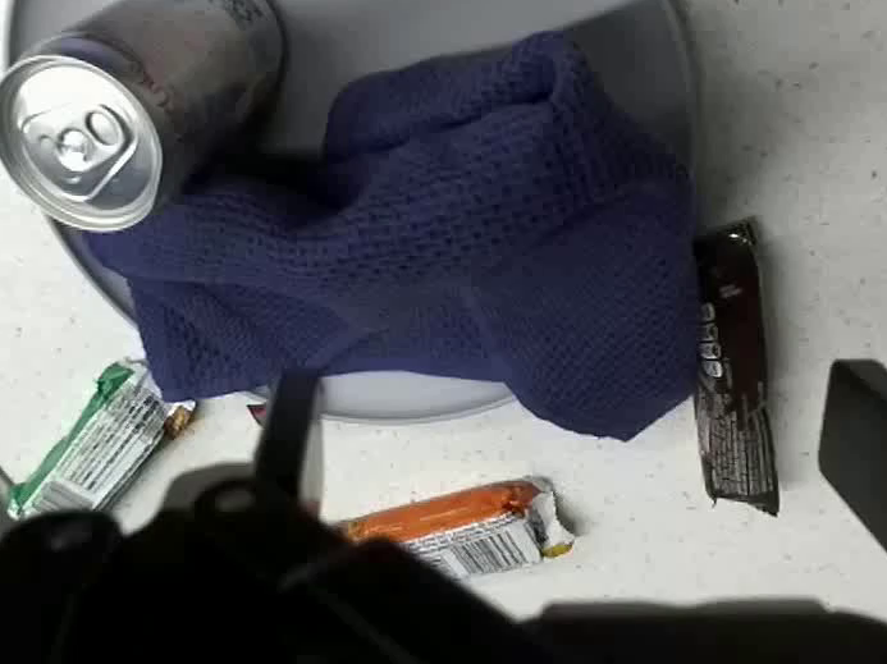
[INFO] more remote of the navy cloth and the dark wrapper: dark wrapper
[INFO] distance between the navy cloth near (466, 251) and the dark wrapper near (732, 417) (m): 0.16
